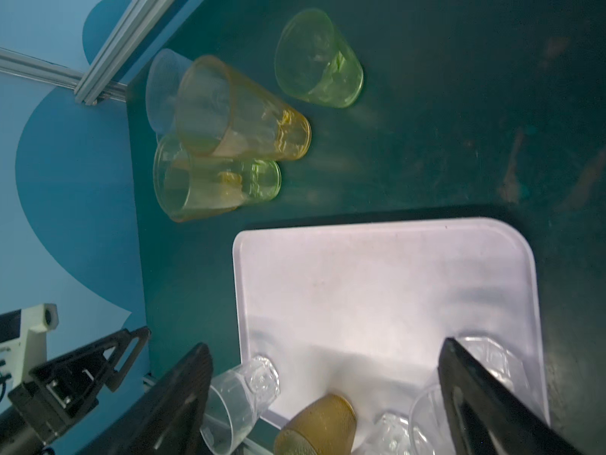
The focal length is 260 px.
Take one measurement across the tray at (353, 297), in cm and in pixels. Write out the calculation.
True span: about 19.4 cm
Edges: (382, 223), (396, 412)
Apparent span = sqrt((396 - 382)^2 + (412 - 223)^2) = 190 px
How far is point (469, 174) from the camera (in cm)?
23.3
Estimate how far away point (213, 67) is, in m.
0.23
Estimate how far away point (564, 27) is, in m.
0.19
